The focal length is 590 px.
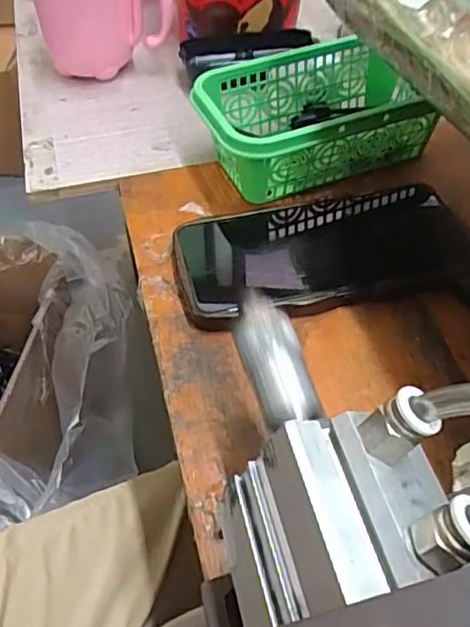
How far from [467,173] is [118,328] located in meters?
0.380

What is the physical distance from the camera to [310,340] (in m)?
0.315

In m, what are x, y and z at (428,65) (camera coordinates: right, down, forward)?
(0.078, -0.101, 0.243)

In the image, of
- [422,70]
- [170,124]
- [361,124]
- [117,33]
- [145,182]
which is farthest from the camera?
[117,33]

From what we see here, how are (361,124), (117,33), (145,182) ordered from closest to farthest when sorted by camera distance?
(361,124) → (145,182) → (117,33)

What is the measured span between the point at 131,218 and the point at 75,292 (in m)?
0.341

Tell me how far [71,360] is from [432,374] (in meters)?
0.393

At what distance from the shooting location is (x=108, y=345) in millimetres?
635

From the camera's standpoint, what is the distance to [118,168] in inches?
16.15

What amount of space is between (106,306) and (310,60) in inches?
13.66

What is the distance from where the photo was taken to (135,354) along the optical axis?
681mm

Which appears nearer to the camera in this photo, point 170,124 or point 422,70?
point 422,70

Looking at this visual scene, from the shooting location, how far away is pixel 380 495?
0.547 feet

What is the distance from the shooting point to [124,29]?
0.517 metres

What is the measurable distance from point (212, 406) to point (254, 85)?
0.232 m

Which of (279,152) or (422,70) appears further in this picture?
(279,152)

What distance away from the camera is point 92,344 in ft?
1.992

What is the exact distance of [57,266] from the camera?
0.715 m

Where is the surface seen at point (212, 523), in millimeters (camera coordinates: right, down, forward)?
(-10, 89, 254)

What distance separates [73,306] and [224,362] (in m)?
0.408

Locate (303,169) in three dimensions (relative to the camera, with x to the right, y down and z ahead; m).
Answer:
(0.043, -0.091, 0.372)

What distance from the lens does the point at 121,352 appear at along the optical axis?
65.6cm

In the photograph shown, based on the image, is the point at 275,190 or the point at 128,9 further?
the point at 128,9
